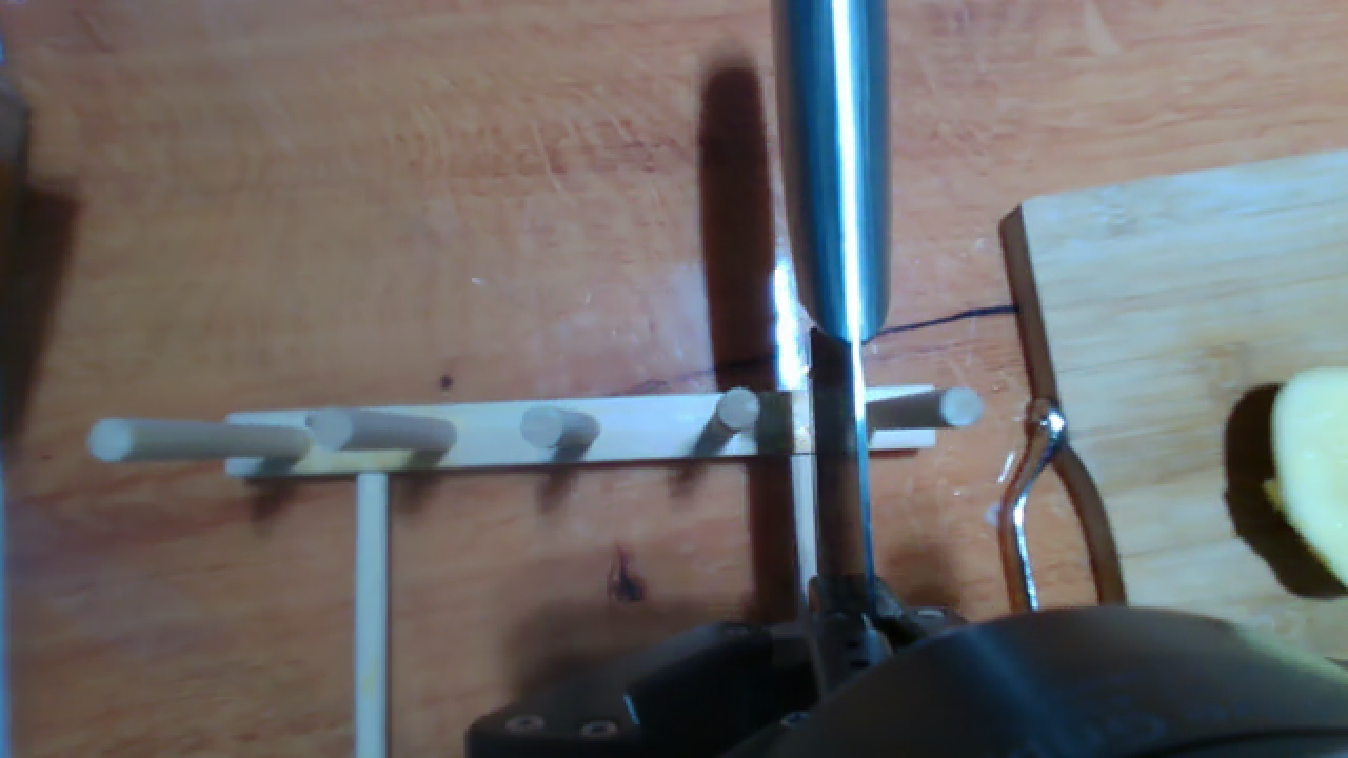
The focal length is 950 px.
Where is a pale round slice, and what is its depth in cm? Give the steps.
Location: (1313, 399)
Endpoints: (1310, 371), (1310, 546)
Apparent size = 546 − 371 = 175 px
True size ≈ 4.9 cm
Depth = focal length × true size ÷ apparent size = 950 × 4.9 ÷ 175 = 26.6 cm
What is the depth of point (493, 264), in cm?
30.9
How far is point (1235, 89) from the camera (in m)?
0.316
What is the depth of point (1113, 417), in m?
0.288
